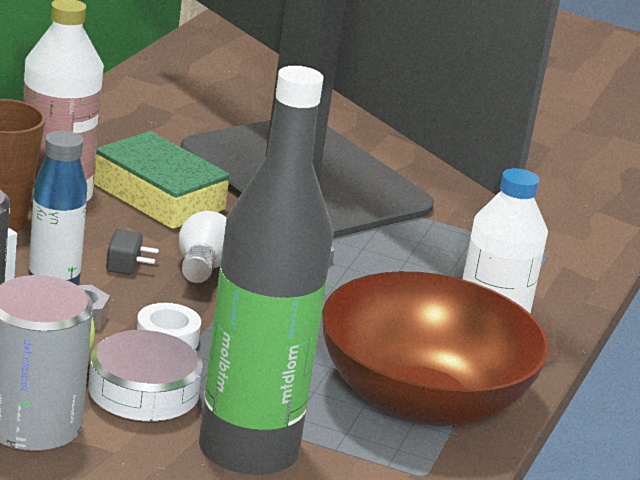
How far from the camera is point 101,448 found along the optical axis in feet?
4.410

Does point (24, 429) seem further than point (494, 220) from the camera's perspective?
No

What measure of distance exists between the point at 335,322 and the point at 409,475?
0.158 m

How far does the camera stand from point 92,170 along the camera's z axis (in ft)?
5.495

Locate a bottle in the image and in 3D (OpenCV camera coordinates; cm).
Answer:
(59, 209), at (-21.1, -2.5, 148.8)

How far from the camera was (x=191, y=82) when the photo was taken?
1.955 metres

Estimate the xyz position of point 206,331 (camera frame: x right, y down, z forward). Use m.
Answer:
(-0.093, 0.075, 1.508)

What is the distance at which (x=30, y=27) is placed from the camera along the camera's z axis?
84.90 inches

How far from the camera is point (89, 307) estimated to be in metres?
1.307

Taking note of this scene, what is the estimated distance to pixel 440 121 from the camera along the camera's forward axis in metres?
1.599

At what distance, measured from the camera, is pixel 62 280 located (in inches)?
52.44

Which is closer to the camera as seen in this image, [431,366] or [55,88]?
[431,366]

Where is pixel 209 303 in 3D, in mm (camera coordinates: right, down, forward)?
(-93, 54, 1550)

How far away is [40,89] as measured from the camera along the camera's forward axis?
161.5 cm

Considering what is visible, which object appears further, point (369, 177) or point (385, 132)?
point (385, 132)

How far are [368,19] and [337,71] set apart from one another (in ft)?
0.235

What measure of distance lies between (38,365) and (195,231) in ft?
1.024

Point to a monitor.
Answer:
(406,80)

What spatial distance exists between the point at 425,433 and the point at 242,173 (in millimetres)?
427
